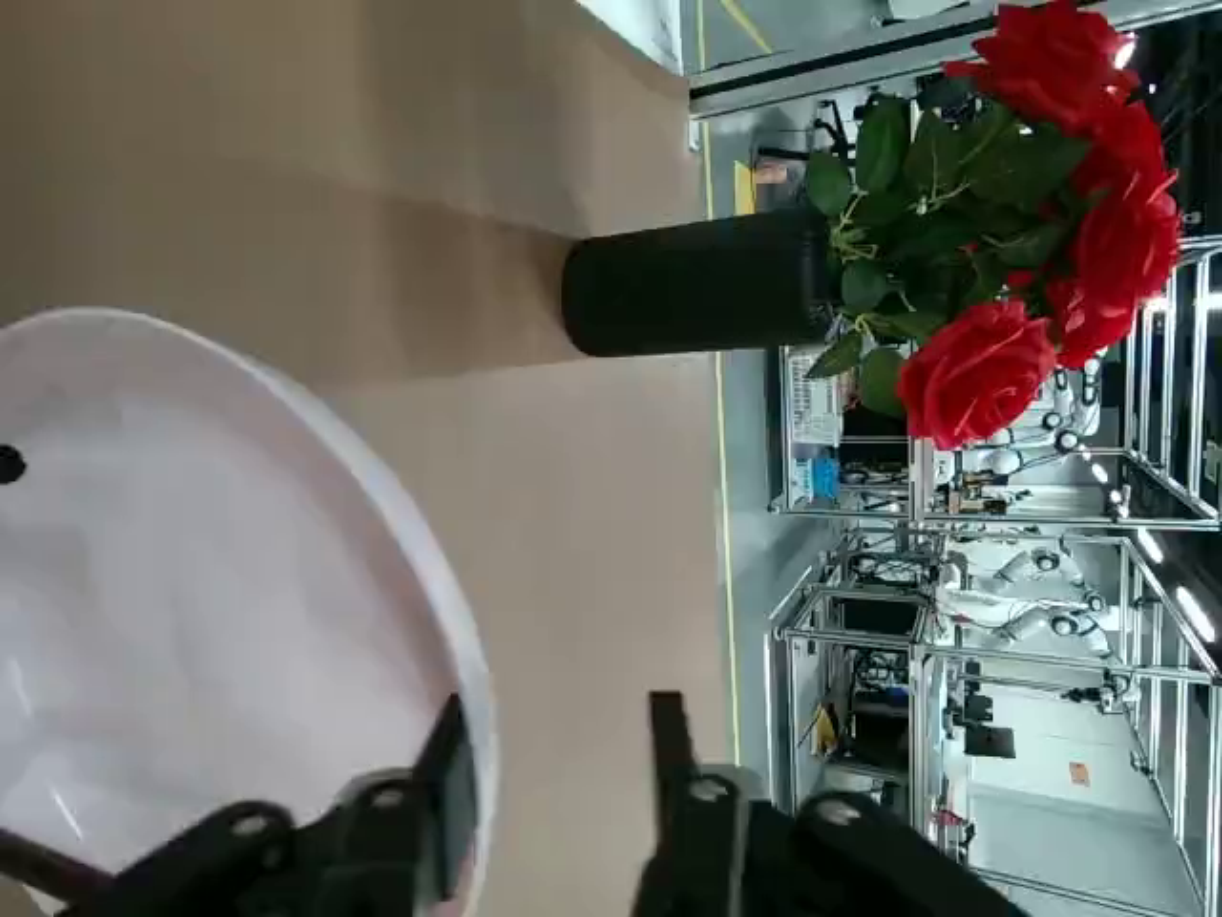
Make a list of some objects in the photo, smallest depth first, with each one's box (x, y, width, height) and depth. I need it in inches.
1. white basin: [0, 309, 498, 600], 6.5 in
2. red rose: [945, 0, 191, 136], 15.6 in
3. red rose: [1073, 174, 107, 137], 15.8 in
4. red rose: [1075, 103, 94, 88], 16.1 in
5. red rose: [897, 300, 159, 149], 16.5 in
6. red rose: [1046, 279, 94, 90], 17.9 in
7. black vase: [561, 210, 273, 147], 19.6 in
8. metal frame: [689, 0, 533, 118], 24.3 in

